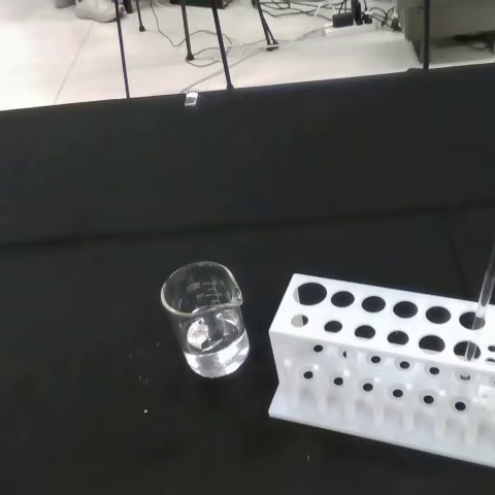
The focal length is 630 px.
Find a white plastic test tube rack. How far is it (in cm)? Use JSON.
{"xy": [373, 365], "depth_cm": 53.7}
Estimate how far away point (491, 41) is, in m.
2.56
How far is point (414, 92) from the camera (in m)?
0.98
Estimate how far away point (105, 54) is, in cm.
279.0
